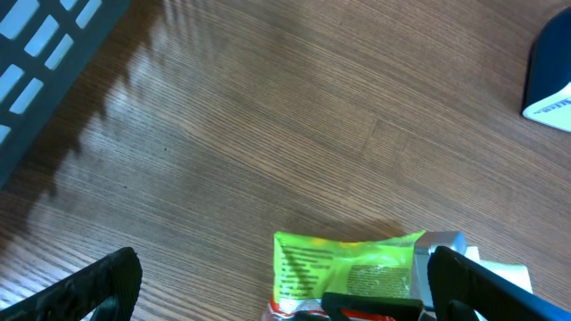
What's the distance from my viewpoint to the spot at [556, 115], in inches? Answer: 12 inches
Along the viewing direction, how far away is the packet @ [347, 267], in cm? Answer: 26 centimetres
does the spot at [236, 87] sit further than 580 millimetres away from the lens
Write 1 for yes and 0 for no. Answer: 0
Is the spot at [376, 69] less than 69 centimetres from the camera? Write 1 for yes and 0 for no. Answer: 1
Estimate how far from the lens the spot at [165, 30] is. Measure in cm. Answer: 26 centimetres
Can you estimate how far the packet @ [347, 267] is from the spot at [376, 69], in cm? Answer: 20 centimetres
